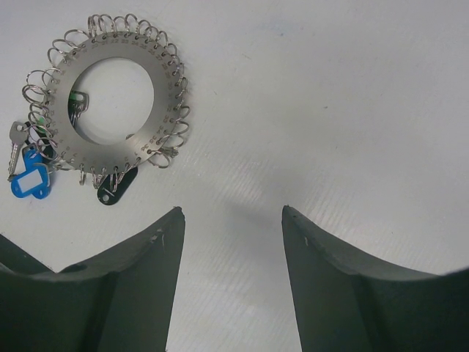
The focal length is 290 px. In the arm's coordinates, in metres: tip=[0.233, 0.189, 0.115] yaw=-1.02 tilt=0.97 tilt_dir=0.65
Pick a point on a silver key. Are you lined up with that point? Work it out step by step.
Silver key: at (18, 132)
Spot straight below the gripper: (250, 209)
Error right in the image ≈ -0.235 m
Error up in the image ≈ 0.076 m
Image right, in the arm's axes = (cos(yaw), sin(yaw)) = (cos(-1.02), sin(-1.02)) = (0.523, -0.852)
Image up, in the arm's axes = (-sin(yaw), cos(yaw)) = (0.852, 0.523)
Move = error right * image right + error up * image up = -0.235 * (0.523, -0.852) + 0.076 * (0.852, 0.523) = (-0.058, 0.240) m
Goal = tip + move = (0.233, 0.189) + (-0.058, 0.240) = (0.175, 0.429) m
Distance to move = sqrt((-0.058)^2 + 0.240^2) = 0.247 m
Lined up (within 0.02 m)? 0.247 >= 0.02, so no
